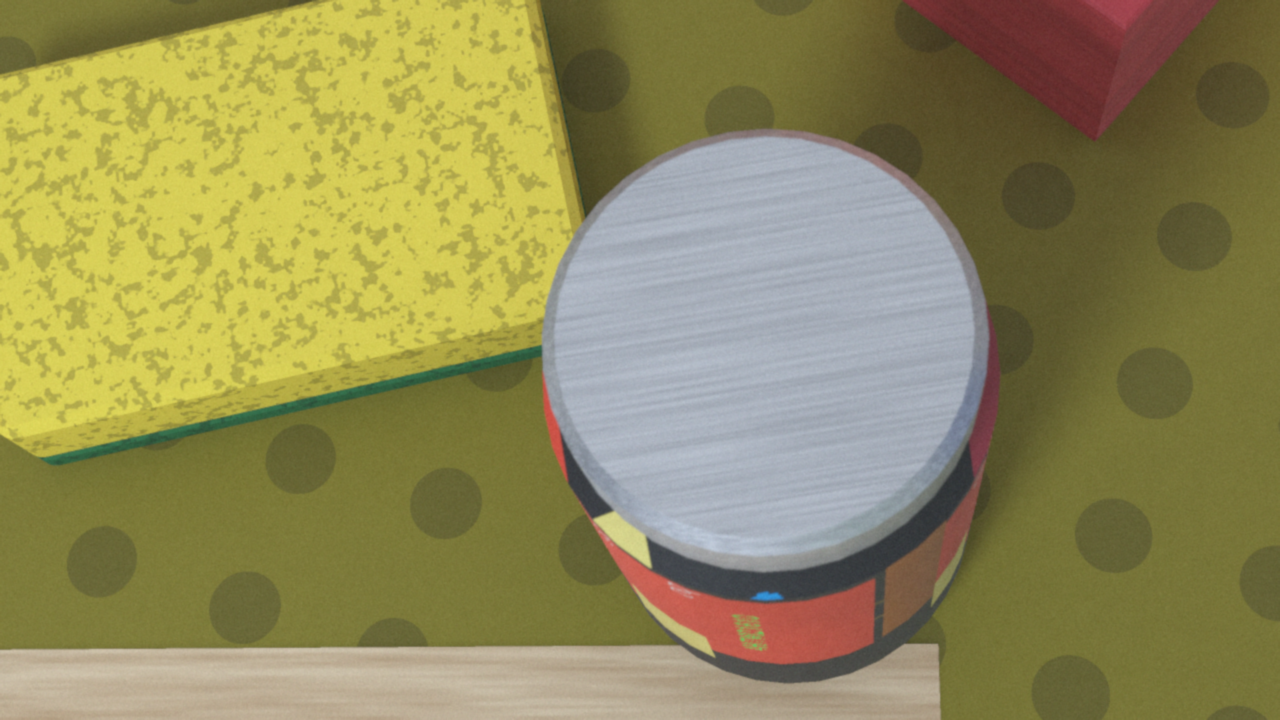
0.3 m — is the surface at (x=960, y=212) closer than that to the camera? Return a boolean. false
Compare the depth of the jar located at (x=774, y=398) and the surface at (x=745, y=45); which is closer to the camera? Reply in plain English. In the comparison between the jar located at (x=774, y=398) and the surface at (x=745, y=45), the closer to the camera is the jar located at (x=774, y=398).
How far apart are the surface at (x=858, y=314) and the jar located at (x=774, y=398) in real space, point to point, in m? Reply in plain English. The 3D distance between the surface at (x=858, y=314) and the jar located at (x=774, y=398) comes to 0.016 m.
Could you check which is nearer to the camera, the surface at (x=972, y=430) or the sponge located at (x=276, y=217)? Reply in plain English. Between the surface at (x=972, y=430) and the sponge located at (x=276, y=217), the one that comes first in depth is the surface at (x=972, y=430).
